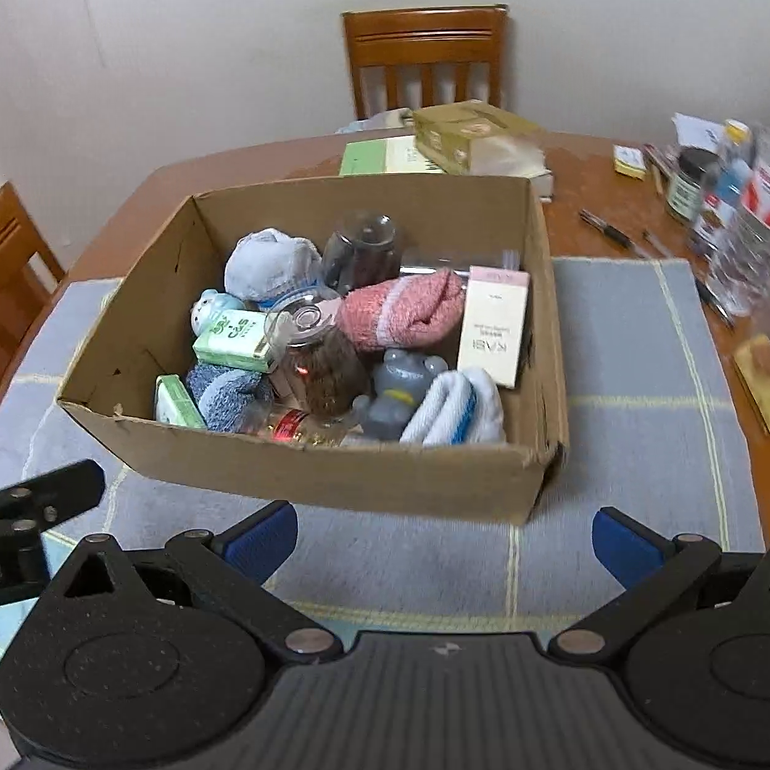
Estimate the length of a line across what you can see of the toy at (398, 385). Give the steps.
Real size ≈ 6.4 cm
Opposite edges: (365, 434), (421, 354)
Apparent size = √((421 - 365)² + (434 - 354)²) = 98 px
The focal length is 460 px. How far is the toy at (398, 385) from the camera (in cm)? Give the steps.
Distance = focal length · real size / apparent size = 460 · 6.4 / 98 = 30.0 cm
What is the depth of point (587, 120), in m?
1.017
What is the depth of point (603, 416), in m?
0.311
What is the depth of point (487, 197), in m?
0.312
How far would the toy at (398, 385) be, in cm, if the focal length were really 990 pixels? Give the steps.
Distance = focal length · real size / apparent size = 990 · 6.4 / 98 = 64.7 cm
